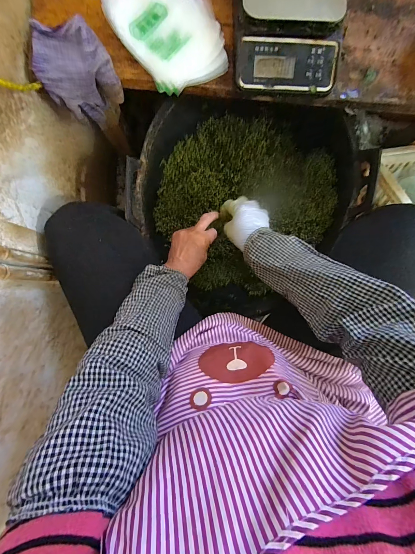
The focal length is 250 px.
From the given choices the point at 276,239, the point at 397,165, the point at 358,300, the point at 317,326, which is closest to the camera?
the point at 358,300

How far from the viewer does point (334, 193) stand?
54.5 cm

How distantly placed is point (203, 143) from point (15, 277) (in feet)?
1.587

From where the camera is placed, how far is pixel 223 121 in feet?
1.904

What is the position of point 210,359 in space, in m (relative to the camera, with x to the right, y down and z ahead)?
(0.003, 0.112, 0.338)

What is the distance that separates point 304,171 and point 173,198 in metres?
0.302

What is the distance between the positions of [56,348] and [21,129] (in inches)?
14.78

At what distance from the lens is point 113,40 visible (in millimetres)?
372

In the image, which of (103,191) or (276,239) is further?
(103,191)

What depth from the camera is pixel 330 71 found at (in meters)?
0.367

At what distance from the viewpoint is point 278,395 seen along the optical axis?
301 mm

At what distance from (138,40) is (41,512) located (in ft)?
1.741

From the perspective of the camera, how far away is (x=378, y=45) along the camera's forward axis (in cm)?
39.8

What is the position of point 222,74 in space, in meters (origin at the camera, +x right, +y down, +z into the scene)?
(0.022, -0.301, 0.370)

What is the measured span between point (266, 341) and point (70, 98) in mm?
485

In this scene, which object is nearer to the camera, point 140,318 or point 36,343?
point 140,318

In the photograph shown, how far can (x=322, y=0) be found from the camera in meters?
0.339

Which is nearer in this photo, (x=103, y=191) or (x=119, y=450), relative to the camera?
(x=119, y=450)

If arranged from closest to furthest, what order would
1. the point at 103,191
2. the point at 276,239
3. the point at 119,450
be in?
the point at 119,450 < the point at 276,239 < the point at 103,191

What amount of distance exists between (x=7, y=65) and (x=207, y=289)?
1.618 feet

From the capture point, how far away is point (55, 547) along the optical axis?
0.146 metres

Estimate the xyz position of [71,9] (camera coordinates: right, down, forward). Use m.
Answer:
(-0.206, -0.405, 0.376)

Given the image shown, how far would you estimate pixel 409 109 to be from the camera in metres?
0.400
